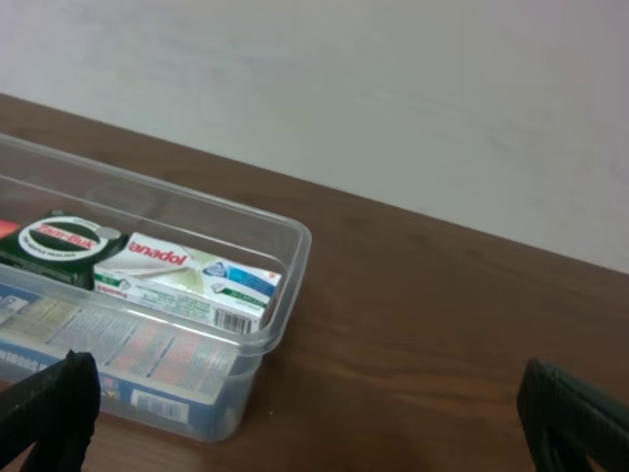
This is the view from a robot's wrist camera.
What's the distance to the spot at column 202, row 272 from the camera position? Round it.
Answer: Roughly 0.29 meters.
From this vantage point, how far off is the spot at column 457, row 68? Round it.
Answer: Roughly 0.53 meters.
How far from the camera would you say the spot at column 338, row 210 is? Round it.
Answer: Roughly 0.57 meters.
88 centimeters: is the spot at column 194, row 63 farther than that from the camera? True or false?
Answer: False.
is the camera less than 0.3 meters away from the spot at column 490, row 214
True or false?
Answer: False.
